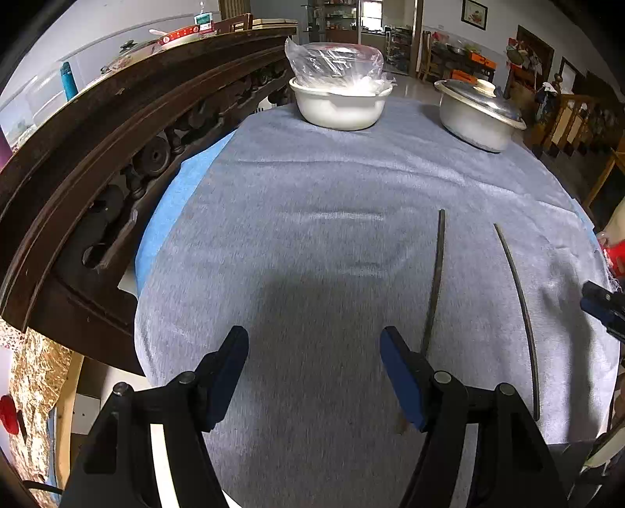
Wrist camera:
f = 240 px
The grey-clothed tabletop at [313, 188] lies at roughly 27.7cm from the camera.
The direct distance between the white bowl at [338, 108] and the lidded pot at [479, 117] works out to 27.4cm.
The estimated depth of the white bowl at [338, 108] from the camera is 31.5cm.
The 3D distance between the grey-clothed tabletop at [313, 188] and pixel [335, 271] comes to 11.8cm.
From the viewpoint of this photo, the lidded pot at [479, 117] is 30.0cm away.
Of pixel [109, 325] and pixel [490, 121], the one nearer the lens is pixel [109, 325].
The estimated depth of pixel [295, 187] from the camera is 27.8cm.
